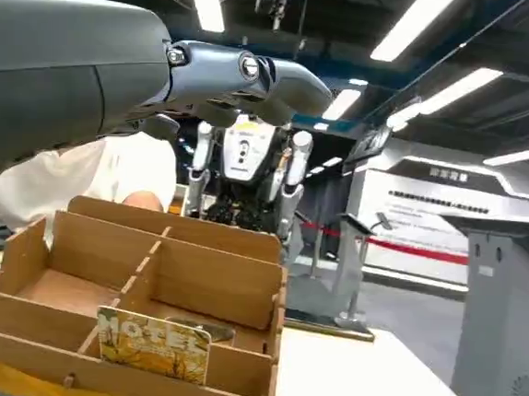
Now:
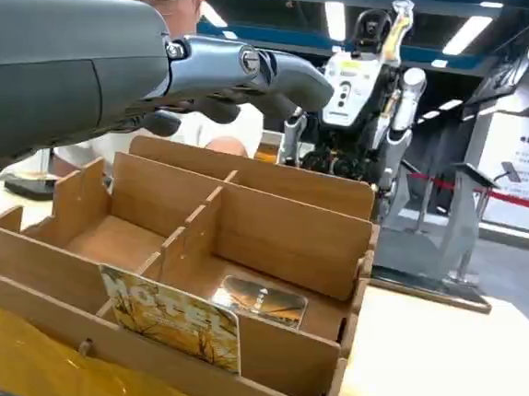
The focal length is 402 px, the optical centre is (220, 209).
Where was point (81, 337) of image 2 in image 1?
[64, 373]
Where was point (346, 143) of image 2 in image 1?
[247, 196]
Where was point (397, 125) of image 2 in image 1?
[290, 180]
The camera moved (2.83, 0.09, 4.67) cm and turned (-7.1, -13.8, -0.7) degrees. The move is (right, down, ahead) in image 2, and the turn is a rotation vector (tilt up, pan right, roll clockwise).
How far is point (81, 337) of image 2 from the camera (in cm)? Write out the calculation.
Same point in image 1: (64, 373)
Lens distortion: small
With the camera's turn undone = (64, 373) rotated by (7.1, 13.8, 0.7) degrees = (170, 308)
Parallax in x = 170 - 81 = 89 px
Pixels from centre = 170 - 220 = -50 px
Depth = (focal length * move right - pixels from centre * move ahead) / parallax = (402 * 2.83 - (-50) * 4.67) / 89 = (1137.66 - (-233.5)) / 89 = 1371.16 / 89 = 15.4 cm
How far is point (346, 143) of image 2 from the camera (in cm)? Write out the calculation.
Same point in image 1: (247, 196)
Lens distortion: small
With the camera's turn undone = (247, 196) rotated by (7.1, 13.8, 0.7) degrees = (349, 145)
Parallax in x = 349 - 346 = 3 px, too small to triangulate
Depth ~ 214.8 cm
